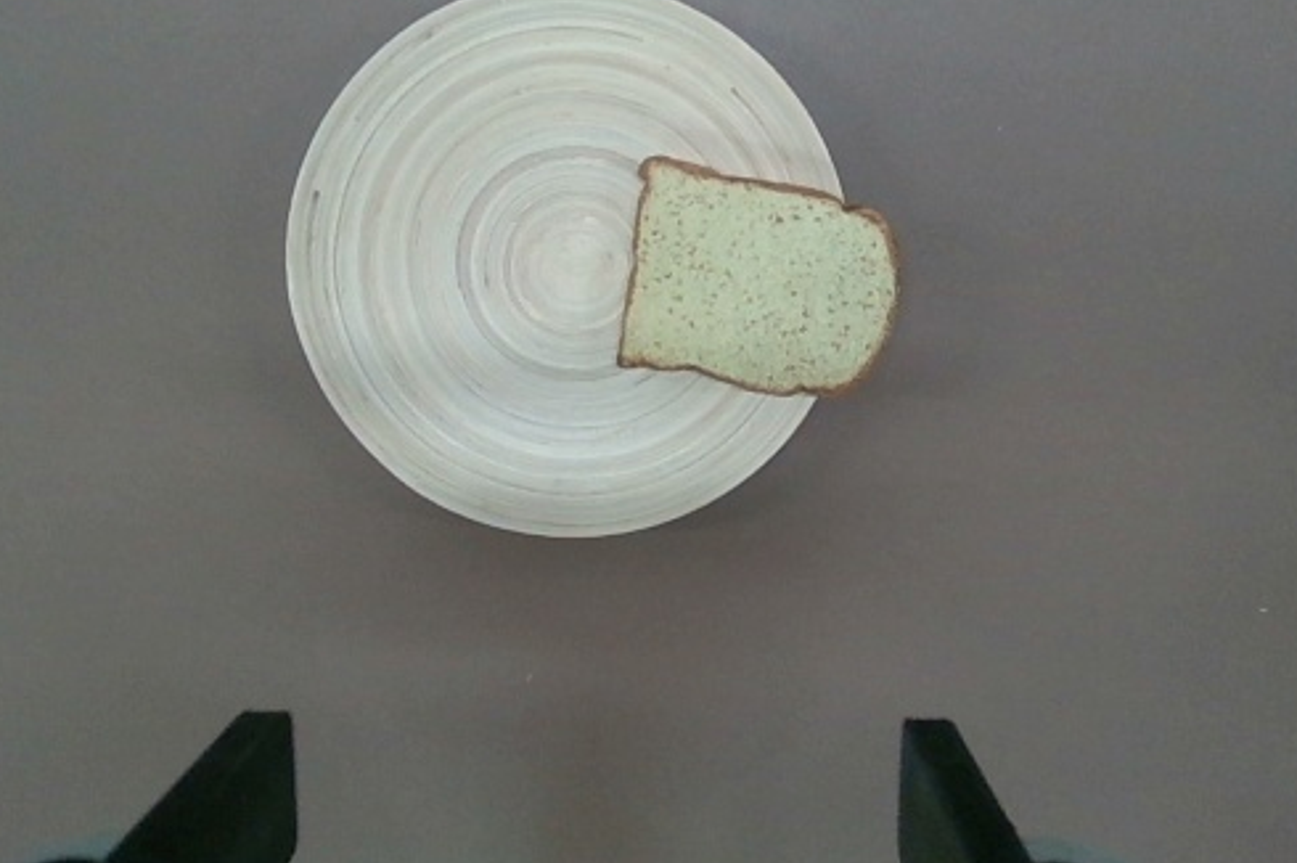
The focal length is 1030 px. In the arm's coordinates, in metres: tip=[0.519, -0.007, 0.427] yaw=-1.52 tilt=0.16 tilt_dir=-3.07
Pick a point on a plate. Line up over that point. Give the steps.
Plate: at (461, 218)
Going straight down, the gripper lands at: (645, 285)
Error right in the image ≈ -0.101 m
Error up in the image ≈ 0.036 m
Image right, in the arm's axes = (cos(yaw), sin(yaw)) = (cos(-1.52), sin(-1.52)) = (0.051, -0.999)
Image up, in the arm's axes = (-sin(yaw), cos(yaw)) = (0.999, 0.051)
Move = error right · image right + error up · image up = -0.101 · (0.051, -0.999) + 0.036 · (0.999, 0.051) = (0.031, 0.103) m
Goal = tip + move = (0.519, -0.007) + (0.031, 0.103) = (0.550, 0.096) m
Distance to move = √(0.031² + 0.103²) = 0.108 m
Lined up before the move (within 0.02 m)? 0.108 ≥ 0.02, so no
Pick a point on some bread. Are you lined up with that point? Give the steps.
Bread: at (760, 284)
Going straight down, the gripper lands at: (645, 285)
Error right in the image ≈ 0.060 m
Error up in the image ≈ 0.003 m
Image right, in the arm's axes = (cos(yaw), sin(yaw)) = (cos(-1.52), sin(-1.52)) = (0.051, -0.999)
Image up, in the arm's axes = (-sin(yaw), cos(yaw)) = (0.999, 0.051)
Move = error right · image right + error up · image up = 0.060 · (0.051, -0.999) + 0.003 · (0.999, 0.051) = (0.006, -0.060) m
Goal = tip + move = (0.519, -0.007) + (0.006, -0.060) = (0.525, -0.067) m
Distance to move = √(0.006² + (-0.060)²) = 0.060 m
Lined up (within 0.02 m)? 0.060 ≥ 0.02, so no
